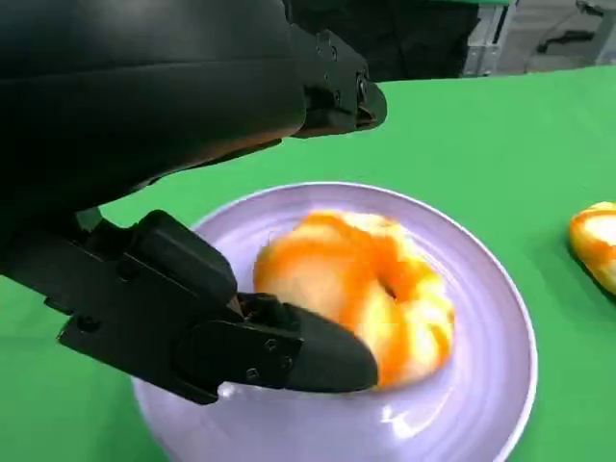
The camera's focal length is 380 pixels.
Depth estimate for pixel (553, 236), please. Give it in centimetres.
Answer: 26.9
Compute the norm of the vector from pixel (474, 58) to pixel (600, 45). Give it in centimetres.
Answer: 37.9
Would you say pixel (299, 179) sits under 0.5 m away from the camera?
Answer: Yes.
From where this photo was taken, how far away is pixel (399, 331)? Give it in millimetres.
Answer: 173
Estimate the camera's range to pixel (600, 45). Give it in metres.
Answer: 0.910
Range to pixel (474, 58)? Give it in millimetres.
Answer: 801
